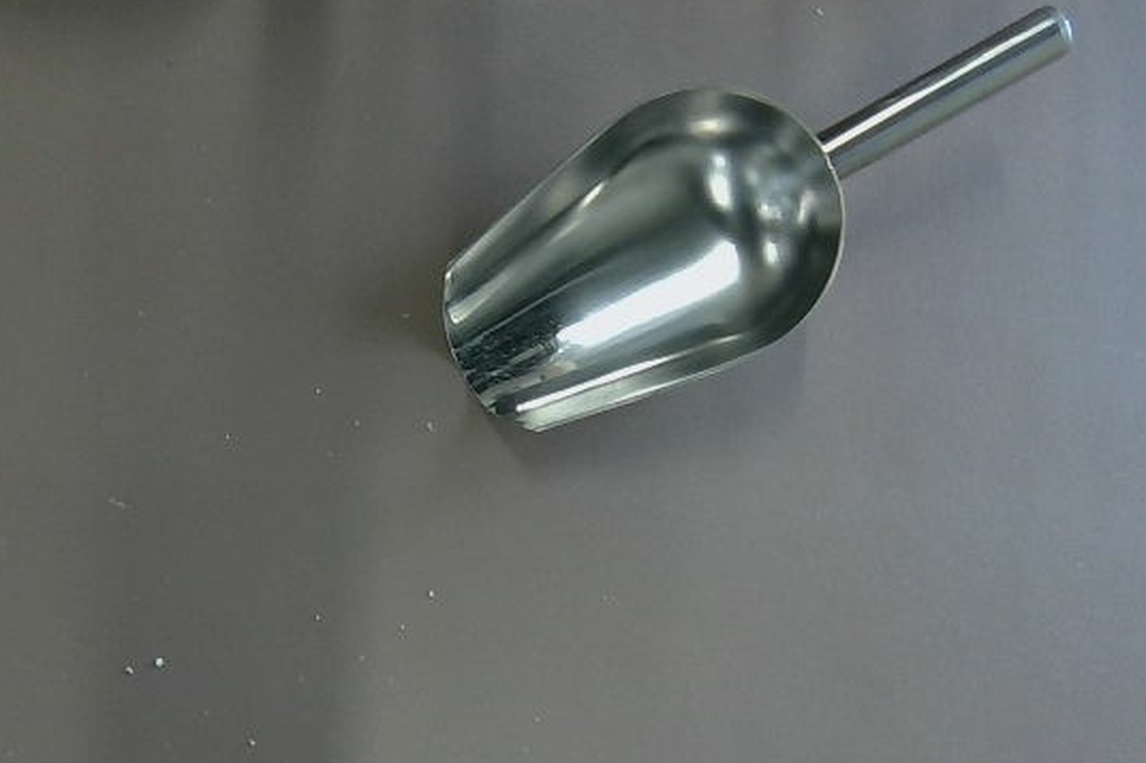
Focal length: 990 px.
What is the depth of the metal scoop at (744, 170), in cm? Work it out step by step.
Actual size ≈ 8.5 cm
Edge pixels: (686, 91), (829, 286)
Apparent size = √((829 - 686)² + (286 - 91)²) = 242 px
Depth = focal length × actual size / apparent size = 990 × 8.5 / 242 = 34.8 cm
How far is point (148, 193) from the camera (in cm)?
37.3
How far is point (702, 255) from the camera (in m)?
0.358
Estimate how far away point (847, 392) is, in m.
0.384
